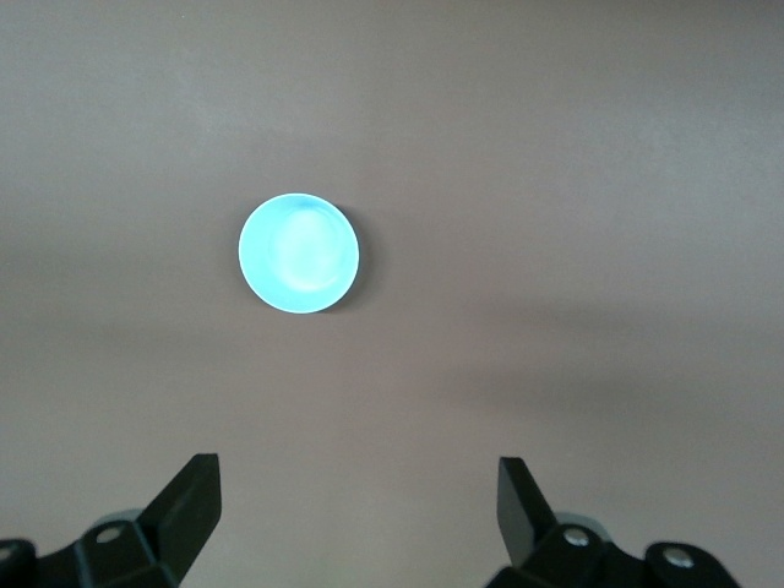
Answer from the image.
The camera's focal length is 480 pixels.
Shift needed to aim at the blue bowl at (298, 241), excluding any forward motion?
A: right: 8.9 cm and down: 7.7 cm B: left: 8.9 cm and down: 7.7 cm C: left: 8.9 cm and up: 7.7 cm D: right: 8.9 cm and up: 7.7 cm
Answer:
C: left: 8.9 cm and up: 7.7 cm
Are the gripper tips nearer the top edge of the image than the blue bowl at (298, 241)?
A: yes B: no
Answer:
B: no
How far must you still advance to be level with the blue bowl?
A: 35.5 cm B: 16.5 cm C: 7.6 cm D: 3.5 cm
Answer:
A: 35.5 cm
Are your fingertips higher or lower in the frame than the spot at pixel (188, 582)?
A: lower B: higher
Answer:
B: higher
